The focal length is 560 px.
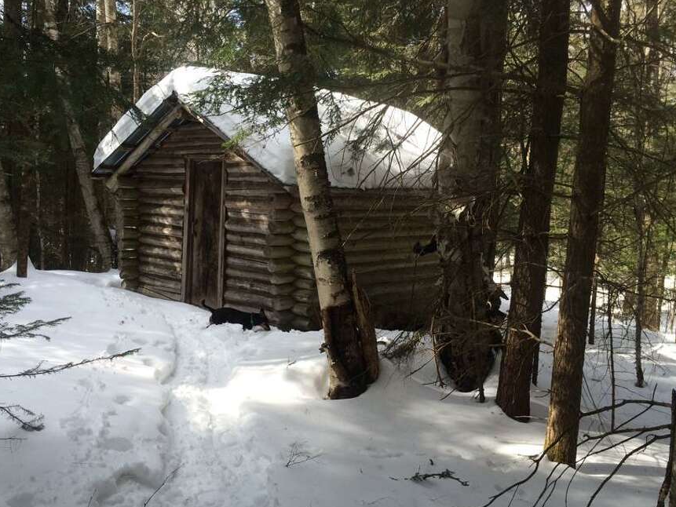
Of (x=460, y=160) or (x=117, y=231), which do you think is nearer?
(x=460, y=160)

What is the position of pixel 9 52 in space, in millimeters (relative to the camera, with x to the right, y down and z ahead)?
(-2252, -1378, 3745)

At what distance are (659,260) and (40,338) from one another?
1203cm

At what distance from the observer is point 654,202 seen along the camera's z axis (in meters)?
4.53

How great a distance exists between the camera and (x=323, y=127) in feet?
32.7

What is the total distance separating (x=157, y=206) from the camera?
12320 millimetres

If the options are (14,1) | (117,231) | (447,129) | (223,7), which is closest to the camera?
(447,129)

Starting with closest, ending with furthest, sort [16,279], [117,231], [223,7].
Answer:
[223,7] < [16,279] < [117,231]

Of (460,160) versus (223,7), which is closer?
(460,160)

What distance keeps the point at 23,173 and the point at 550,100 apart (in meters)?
10.4

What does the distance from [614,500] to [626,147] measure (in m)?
2.74

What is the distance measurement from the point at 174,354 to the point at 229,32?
4.27 m

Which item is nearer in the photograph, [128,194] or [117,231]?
[128,194]

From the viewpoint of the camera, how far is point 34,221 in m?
18.7

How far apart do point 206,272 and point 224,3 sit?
18.8 feet

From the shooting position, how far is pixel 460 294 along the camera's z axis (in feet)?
18.9

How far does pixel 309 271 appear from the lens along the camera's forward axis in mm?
9337

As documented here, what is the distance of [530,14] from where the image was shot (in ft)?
16.7

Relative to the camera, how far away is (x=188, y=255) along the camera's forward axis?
11.6 m

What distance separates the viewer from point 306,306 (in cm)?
944

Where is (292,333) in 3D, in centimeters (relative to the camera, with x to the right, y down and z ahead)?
(-69, 121, 833)

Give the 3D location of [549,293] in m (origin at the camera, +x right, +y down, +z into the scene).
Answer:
(8.21, 1.58, 21.87)

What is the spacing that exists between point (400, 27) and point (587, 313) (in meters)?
4.03
